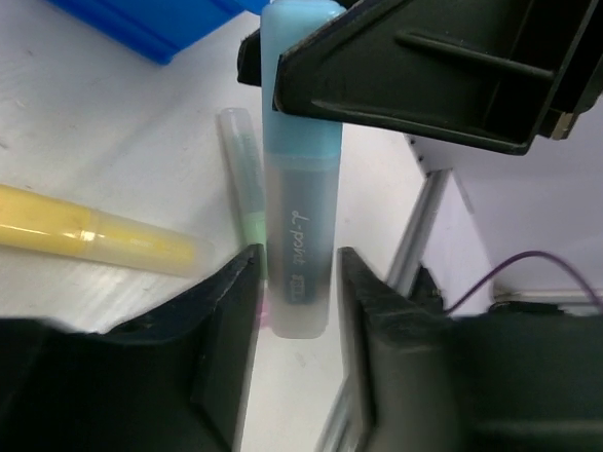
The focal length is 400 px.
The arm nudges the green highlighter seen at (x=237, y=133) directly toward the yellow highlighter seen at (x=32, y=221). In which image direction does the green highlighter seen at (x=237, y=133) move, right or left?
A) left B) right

A

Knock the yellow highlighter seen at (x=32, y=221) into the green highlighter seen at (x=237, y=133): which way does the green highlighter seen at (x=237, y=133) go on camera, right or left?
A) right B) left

A

